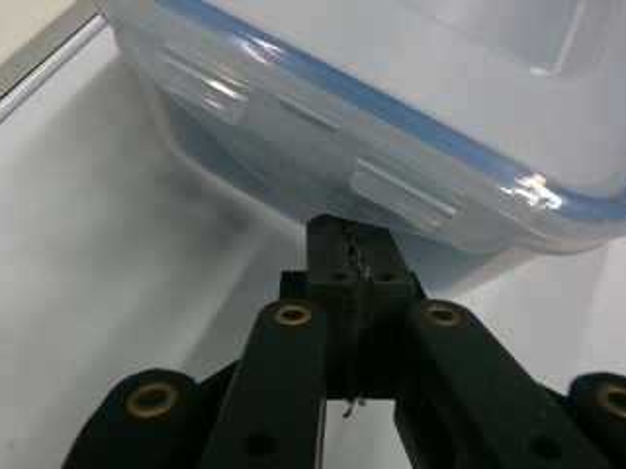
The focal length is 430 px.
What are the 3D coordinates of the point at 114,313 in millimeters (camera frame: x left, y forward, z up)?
(56, 117, -22)

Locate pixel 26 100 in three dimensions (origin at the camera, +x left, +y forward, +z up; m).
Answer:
(0.097, 0.140, 0.045)

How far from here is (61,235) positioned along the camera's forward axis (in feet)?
0.406

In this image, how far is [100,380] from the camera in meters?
0.110

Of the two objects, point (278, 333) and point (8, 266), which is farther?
point (8, 266)

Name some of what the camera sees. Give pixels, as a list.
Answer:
- container (437, 88)

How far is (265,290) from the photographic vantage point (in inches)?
4.92

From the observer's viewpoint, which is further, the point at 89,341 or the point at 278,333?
the point at 89,341

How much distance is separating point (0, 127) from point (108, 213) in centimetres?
4.9

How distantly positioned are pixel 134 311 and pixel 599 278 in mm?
146

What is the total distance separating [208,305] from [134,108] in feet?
0.246

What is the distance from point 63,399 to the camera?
0.107 m

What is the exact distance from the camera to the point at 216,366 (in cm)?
11.5

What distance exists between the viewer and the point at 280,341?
66 millimetres

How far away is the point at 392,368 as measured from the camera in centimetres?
8.0

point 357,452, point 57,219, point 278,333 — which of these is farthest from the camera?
point 57,219

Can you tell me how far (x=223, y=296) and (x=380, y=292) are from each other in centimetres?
5.9

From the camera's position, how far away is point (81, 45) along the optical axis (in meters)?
0.151
